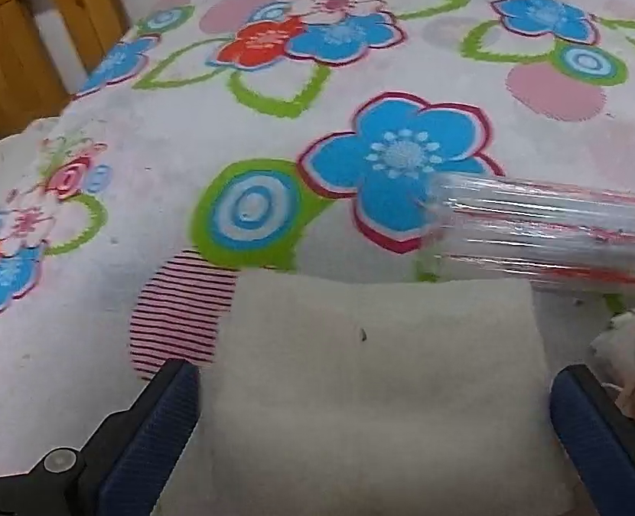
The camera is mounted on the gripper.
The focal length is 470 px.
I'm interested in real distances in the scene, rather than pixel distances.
The distance from the point at (451,382) to the point at (328,194) is 9.9 cm.
The distance from the point at (154,269) to the point at (486,21) is 24.4 cm.
The distance from the point at (363,498) to the point at (496,102) is 18.7 cm.
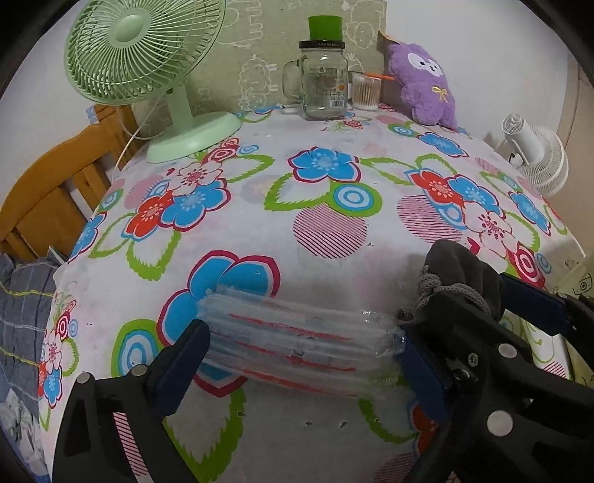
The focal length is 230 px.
The distance from the point at (152,99) to the point at (365,193) is 46.8 cm.
The distance from the point at (191,431) to the point at (317,281) is 11.5 cm.
The distance from the point at (141,366) to the point at (187,265) is 9.6 cm.
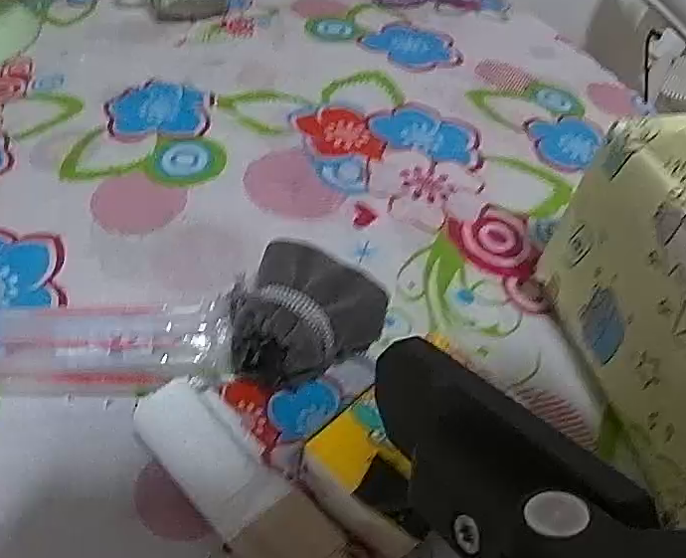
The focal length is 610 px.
The distance from the point at (432,48) to the point at (53,423) is 40.8 cm.
The distance from the point at (424,468) to the point at (337,356) is 17.4 cm.
The distance from the point at (298,177) to the point at (398,159) is 6.4 cm.
